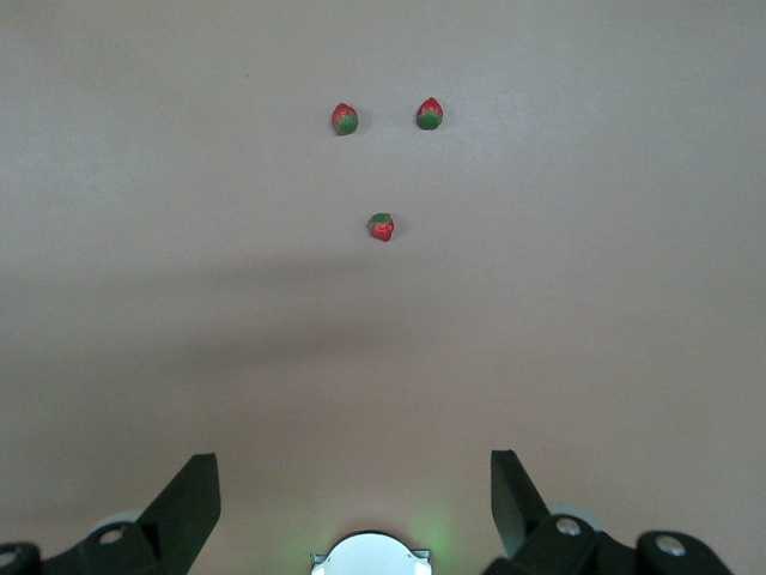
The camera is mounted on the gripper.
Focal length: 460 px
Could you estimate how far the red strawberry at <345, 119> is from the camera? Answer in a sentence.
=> The camera is 22.0 inches from the red strawberry at <345, 119>.
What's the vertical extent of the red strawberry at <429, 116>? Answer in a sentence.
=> I'd say 0.9 inches.
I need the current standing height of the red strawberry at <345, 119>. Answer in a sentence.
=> I'd say 0.9 inches.
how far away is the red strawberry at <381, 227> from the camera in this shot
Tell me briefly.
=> Roughly 23.4 inches from the viewpoint.
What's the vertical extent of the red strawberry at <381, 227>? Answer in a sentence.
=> I'd say 0.7 inches.
